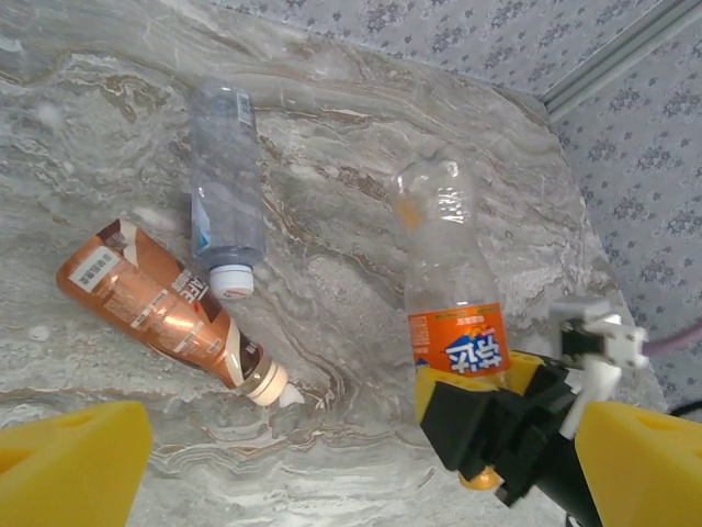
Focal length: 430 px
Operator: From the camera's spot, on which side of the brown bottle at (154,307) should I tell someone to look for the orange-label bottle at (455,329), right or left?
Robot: right
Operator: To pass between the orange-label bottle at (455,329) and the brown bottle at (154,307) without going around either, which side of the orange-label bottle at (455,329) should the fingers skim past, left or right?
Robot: left
